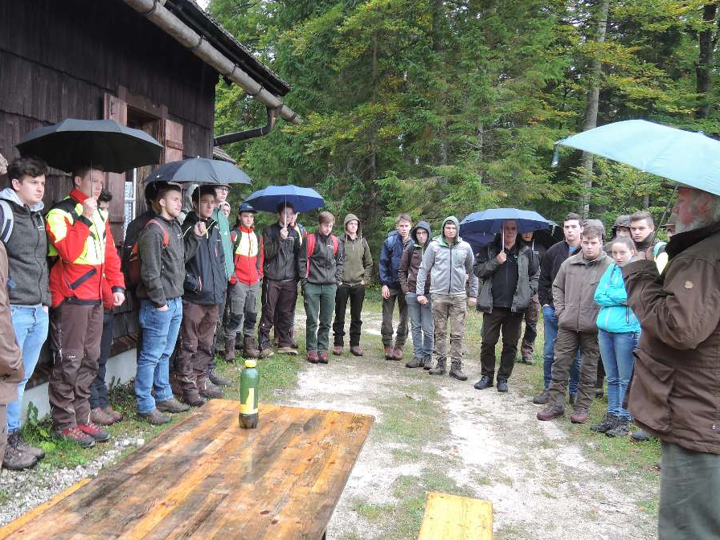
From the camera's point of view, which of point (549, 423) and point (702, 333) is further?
point (549, 423)

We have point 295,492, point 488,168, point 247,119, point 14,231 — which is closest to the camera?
point 295,492

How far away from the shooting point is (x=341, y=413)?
332 centimetres

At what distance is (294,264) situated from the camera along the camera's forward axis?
27.9 ft

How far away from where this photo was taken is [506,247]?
7.30 meters

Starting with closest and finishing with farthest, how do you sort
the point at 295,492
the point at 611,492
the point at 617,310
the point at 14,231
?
the point at 295,492 < the point at 14,231 < the point at 611,492 < the point at 617,310

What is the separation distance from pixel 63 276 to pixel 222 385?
277 cm

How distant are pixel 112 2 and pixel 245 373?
4.47 m

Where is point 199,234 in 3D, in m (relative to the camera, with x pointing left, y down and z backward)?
(1.62, -0.36, -5.91)

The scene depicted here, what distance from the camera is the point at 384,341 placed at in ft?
30.7

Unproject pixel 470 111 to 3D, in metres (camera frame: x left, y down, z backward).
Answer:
(-2.62, -3.80, -14.41)

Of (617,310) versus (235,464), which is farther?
(617,310)

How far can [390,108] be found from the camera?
51.7 feet

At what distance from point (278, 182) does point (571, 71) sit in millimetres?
9467

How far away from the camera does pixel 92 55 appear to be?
531 centimetres

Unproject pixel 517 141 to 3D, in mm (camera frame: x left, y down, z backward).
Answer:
(-3801, -3108, -14662)

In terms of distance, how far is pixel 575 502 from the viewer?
4.60 meters

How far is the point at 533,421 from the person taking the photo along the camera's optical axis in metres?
6.47

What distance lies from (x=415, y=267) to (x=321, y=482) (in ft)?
21.1

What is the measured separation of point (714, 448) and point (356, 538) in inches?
84.0

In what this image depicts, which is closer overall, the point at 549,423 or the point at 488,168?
the point at 549,423

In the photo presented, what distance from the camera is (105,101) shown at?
550 cm

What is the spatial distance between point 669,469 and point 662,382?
378 mm
